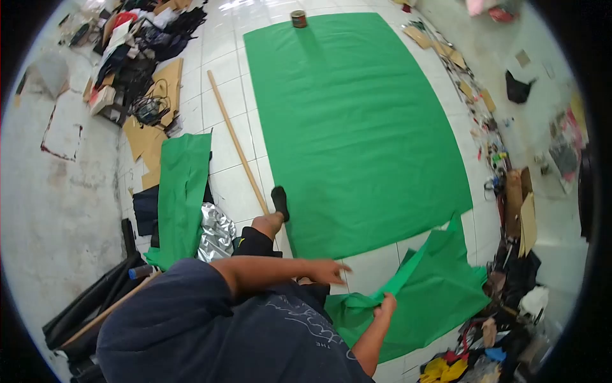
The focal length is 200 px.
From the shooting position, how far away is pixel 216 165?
1395 millimetres

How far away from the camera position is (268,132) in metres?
1.300

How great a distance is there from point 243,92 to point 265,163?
0.626 m

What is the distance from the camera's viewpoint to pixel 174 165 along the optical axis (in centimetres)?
126.1

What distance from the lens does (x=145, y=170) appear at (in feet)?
4.772

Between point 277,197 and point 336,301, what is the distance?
0.791 m

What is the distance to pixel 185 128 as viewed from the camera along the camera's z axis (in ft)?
4.712

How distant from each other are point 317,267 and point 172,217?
1.137 m

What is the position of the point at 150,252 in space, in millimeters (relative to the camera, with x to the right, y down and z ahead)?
(-1117, 457, 1161)

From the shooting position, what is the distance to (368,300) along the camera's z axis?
54.1 cm

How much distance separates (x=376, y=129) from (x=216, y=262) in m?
1.263

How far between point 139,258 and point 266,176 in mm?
1547

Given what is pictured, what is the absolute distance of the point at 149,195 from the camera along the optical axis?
1469 millimetres

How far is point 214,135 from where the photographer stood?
55.57 inches

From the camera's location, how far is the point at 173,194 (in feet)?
3.919

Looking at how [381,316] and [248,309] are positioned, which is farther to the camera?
[381,316]

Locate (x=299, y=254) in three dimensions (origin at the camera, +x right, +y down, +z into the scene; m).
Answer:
(0.030, 0.403, 1.245)

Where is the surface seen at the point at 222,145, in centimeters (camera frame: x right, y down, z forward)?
(-54.7, -35.9, 139.1)

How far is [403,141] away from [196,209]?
58.98 inches

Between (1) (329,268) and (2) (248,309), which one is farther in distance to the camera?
(1) (329,268)
